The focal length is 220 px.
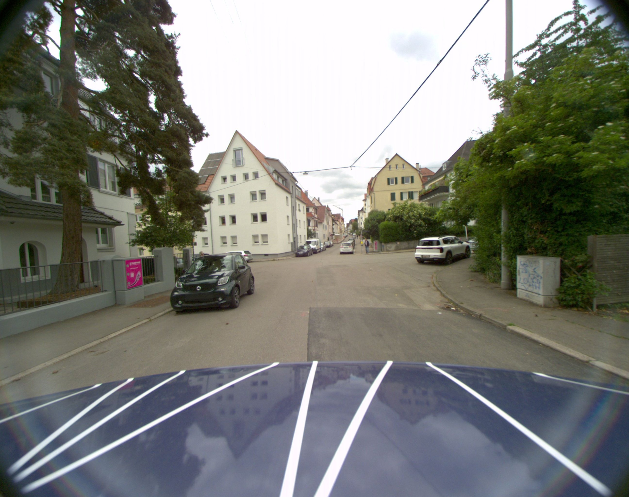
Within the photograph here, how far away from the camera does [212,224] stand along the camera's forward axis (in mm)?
30547

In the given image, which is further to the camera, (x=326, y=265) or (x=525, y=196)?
(x=326, y=265)

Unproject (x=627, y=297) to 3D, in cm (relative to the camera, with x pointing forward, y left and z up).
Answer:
(464, -654, -98)

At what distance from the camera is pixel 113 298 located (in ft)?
21.5

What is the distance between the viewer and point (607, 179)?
145 inches

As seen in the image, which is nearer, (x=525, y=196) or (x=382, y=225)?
(x=525, y=196)

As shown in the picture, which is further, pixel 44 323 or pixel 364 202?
pixel 364 202

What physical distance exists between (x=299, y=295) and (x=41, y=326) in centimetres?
621

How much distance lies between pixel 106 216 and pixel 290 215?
22757 mm

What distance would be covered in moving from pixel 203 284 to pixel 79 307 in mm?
3243

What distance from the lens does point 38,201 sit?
10.6 m

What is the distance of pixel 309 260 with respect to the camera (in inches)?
918

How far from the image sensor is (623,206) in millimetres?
4762

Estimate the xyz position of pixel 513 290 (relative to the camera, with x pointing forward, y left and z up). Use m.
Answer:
(6.49, -5.83, -1.15)

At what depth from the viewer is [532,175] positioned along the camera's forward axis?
456 centimetres

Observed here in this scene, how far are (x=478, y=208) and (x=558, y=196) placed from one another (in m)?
3.61

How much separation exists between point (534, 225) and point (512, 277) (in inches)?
69.8

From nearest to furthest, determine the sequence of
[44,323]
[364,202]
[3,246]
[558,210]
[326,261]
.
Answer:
[558,210] < [44,323] < [3,246] < [326,261] < [364,202]

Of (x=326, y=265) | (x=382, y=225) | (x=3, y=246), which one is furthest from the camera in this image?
(x=382, y=225)

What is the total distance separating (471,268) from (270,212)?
75.9ft

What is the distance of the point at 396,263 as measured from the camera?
15.3 meters

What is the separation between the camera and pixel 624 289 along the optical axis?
457cm

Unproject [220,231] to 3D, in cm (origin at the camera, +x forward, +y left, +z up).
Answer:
(3035, 1314, 271)
